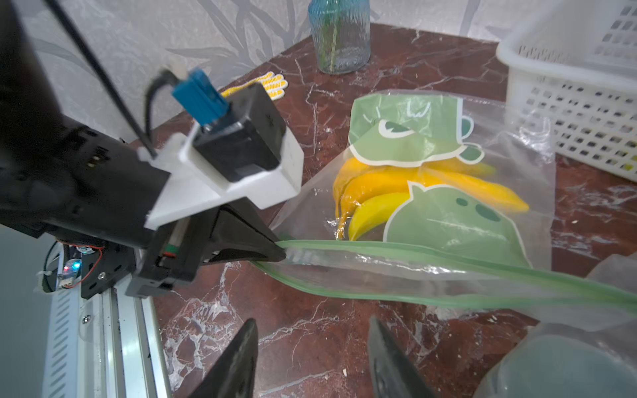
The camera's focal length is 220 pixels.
Q: Should the operator aim the camera further right or left to push the bag at (425, 183) out of the frame sooner?
A: left
Q: With the camera held level facing north, which way from centre lies the bag at (425, 183), east or west?
A: east
Q: Counting everything to the gripper's left as seen by the camera, is the banana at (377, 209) one of the things counted?
A: no
